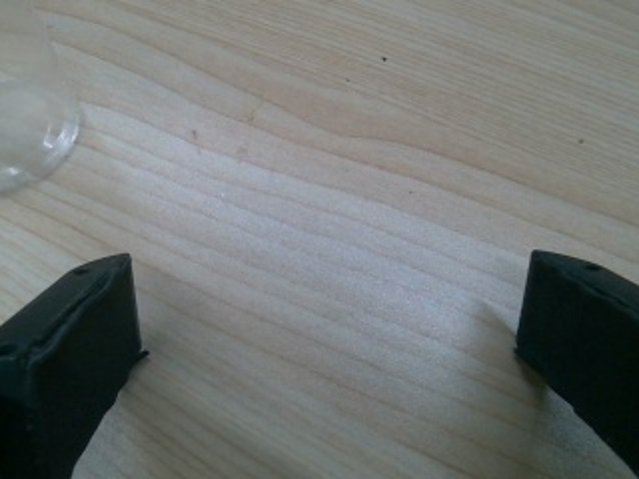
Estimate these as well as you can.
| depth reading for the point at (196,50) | 144mm. |
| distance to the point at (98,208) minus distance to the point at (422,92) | -27mm. |
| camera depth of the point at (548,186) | 126mm. |
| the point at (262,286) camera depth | 107mm. |
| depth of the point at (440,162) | 127mm. |
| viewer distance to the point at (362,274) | 110mm. |
